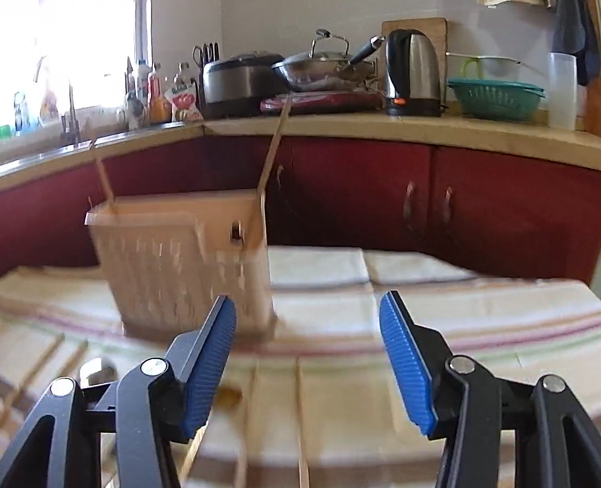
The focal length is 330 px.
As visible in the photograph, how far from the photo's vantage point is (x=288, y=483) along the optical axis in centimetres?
18.6

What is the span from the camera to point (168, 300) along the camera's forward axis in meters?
0.31

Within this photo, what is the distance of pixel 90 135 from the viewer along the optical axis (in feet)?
3.66

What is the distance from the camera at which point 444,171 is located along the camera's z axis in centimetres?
57.2

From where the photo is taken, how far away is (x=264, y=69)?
3.348 feet

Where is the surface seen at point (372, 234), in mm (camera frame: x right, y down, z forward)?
(161, -20, 722)

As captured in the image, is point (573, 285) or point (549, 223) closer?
point (573, 285)

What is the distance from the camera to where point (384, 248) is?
715mm

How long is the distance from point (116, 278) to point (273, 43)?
4.683 ft

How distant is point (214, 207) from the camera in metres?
0.32

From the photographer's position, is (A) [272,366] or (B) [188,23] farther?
(B) [188,23]

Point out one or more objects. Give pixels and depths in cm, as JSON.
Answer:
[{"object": "green basket", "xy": [496, 98], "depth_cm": 66.6}, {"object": "tan slotted utensil holder", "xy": [182, 267], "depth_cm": 28.7}, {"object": "kettle", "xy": [413, 73], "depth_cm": 67.3}, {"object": "striped cloth", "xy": [505, 337], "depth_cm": 29.5}]

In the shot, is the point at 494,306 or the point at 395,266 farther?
the point at 395,266

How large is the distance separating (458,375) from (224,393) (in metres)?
0.24

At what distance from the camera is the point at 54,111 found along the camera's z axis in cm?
99.7

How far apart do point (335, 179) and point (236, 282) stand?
0.49m

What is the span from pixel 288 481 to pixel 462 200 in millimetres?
559

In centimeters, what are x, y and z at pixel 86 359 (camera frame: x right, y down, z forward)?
(-23.7, 13.3, 29.5)
